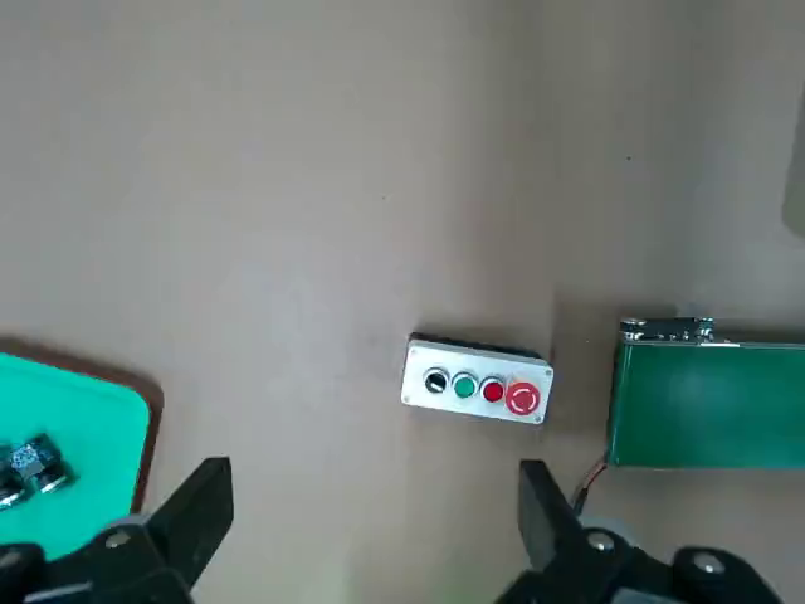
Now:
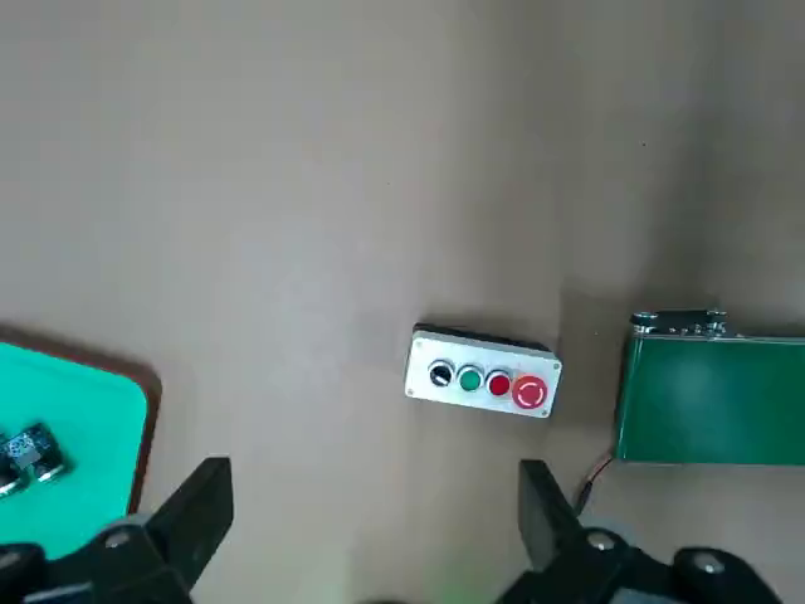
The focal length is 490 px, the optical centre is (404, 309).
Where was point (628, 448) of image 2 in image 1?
[621, 453]
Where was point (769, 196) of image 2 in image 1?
[753, 205]
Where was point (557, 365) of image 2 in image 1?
[549, 372]
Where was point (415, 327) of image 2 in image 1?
[411, 337]
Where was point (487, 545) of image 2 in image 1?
[484, 552]
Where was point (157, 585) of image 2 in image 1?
on the gripper
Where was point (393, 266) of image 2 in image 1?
[388, 276]
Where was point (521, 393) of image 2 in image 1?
[514, 399]
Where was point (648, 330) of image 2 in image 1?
[637, 336]
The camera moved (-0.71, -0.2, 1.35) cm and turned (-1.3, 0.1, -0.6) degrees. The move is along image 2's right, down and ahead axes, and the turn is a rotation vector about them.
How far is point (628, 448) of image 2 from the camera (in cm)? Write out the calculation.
In image 1: (621, 453)
Lens distortion: small
Without the rotation = (621, 453) rotated by (1.3, -0.1, 0.6) degrees = (617, 443)
Parallax in x = 617 − 628 = -11 px
Pixels from centre = 617 − 404 = 213 px
Depth = (focal length × move right − pixels from centre × move ahead) ÷ parallax = (490 × (-0.71) − 213 × 1.35) ÷ (-11) = (-347.9 − 287.55) ÷ (-11) = -635.45 ÷ (-11) = 57.8 cm
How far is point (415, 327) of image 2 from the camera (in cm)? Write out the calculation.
In image 1: (411, 337)
Lens distortion: small
Without the rotation = (411, 337) rotated by (1.3, -0.1, 0.6) degrees = (410, 326)
Parallax in x = 410 − 415 = -5 px, too small to triangulate
Depth by eye ≈ 60.8 cm
